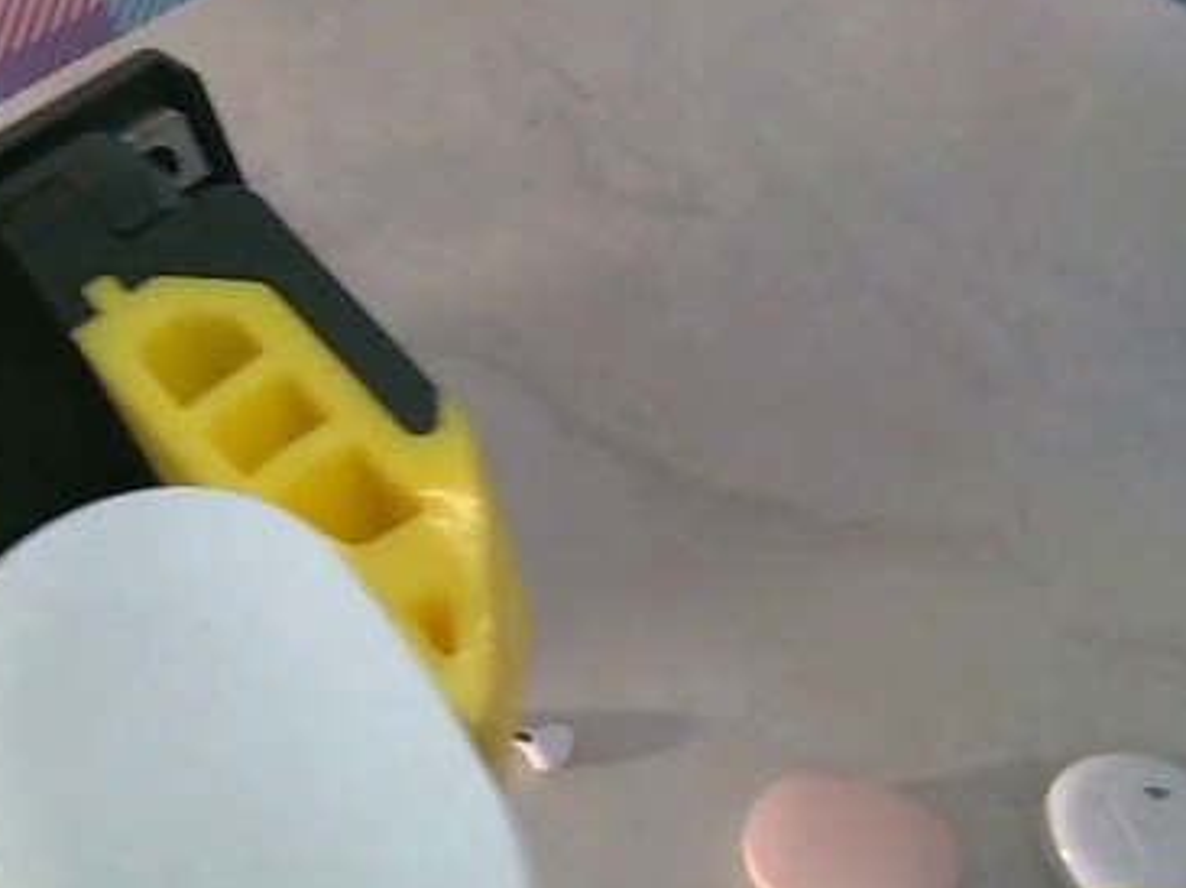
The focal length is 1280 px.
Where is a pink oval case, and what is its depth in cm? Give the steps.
Location: (850, 860)
Endpoints: (743, 829), (956, 883)
Apparent span = √((956 − 743)² + (883 − 829)²) = 220 px
True span ≈ 6.0 cm
Distance = focal length × true span / apparent span = 1280 × 6.0 / 220 = 34.9 cm
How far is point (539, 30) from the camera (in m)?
0.637
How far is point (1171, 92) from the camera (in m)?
0.542
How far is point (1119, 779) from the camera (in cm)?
36.6
